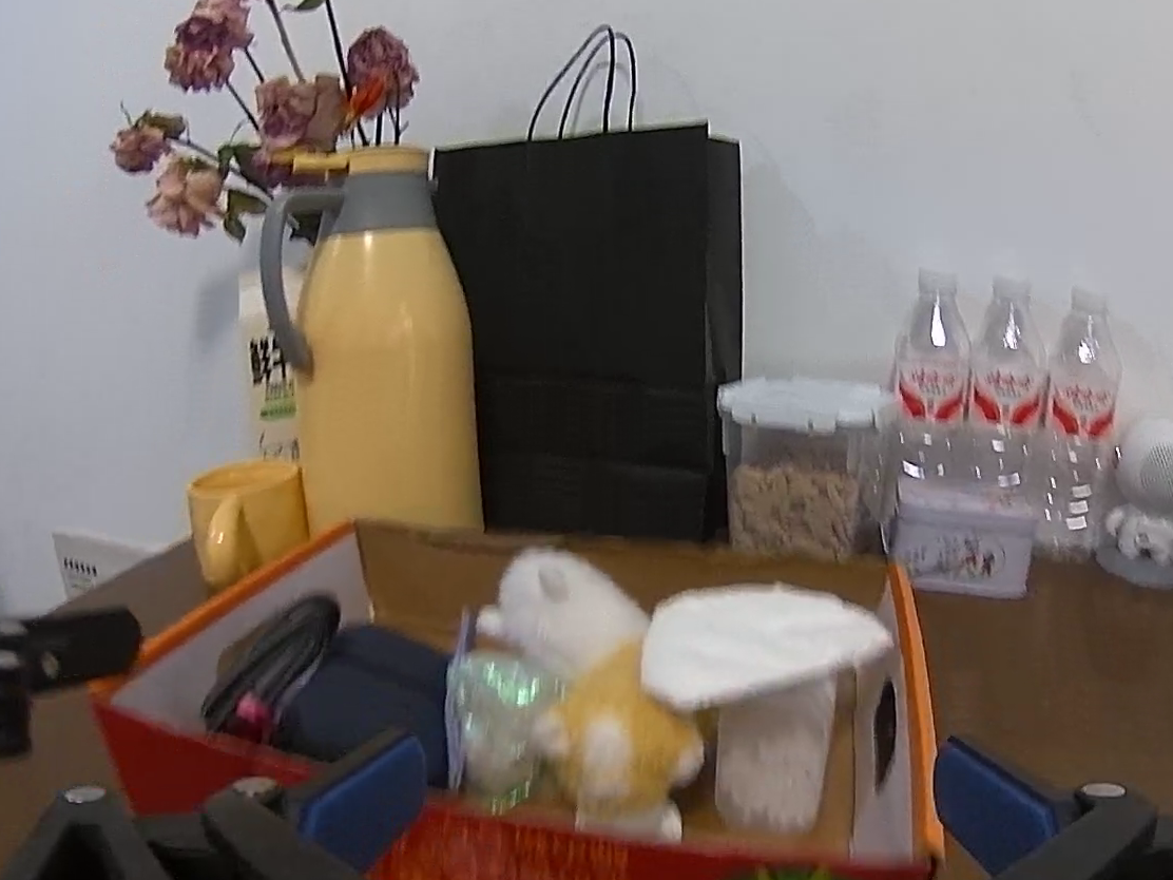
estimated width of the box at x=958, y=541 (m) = 0.07
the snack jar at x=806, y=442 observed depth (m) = 0.55
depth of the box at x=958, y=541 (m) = 0.54
